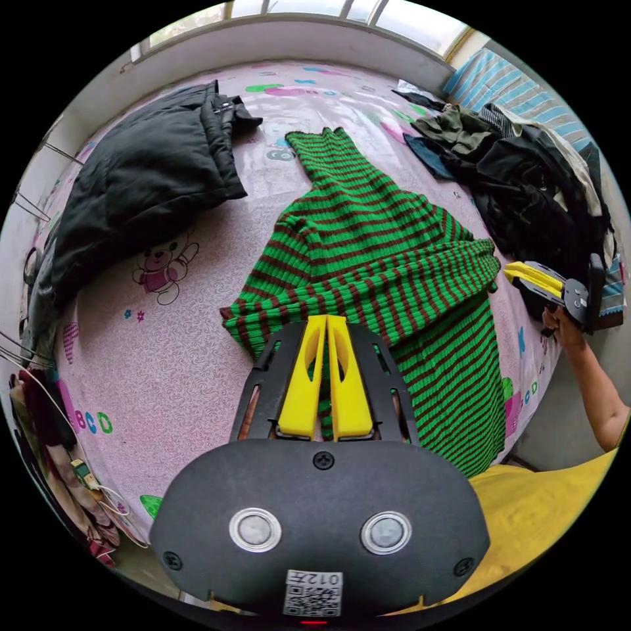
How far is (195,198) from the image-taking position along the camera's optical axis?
160 millimetres

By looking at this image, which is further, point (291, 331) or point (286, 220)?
point (286, 220)

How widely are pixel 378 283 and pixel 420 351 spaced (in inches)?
4.70

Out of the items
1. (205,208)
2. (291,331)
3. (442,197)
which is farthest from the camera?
(442,197)

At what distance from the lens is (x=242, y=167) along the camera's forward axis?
0.796 feet

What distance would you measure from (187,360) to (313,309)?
17.5 cm

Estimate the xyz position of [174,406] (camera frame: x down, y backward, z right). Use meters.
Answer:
(0.117, -0.190, -0.196)

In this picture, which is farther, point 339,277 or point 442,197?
point 442,197

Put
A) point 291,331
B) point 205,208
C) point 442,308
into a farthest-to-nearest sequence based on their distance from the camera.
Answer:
point 442,308 → point 205,208 → point 291,331

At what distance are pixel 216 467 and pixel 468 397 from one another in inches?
14.79

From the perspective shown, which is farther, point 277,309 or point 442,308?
point 442,308

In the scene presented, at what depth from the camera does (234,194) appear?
17.8 centimetres

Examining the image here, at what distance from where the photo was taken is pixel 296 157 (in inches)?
10.35

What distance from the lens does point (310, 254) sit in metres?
0.223

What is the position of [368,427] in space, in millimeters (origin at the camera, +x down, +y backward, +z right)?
(40, -62, 19)

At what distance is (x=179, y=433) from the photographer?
186 millimetres

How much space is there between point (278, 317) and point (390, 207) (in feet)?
0.832

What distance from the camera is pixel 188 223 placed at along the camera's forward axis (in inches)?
7.92

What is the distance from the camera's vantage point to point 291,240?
0.222m

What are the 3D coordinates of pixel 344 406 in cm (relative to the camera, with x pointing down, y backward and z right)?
(3.5, -7.0, 1.0)

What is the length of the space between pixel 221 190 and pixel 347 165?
0.232 meters

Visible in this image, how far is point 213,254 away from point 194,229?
60mm

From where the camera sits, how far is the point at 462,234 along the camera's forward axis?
0.893 ft
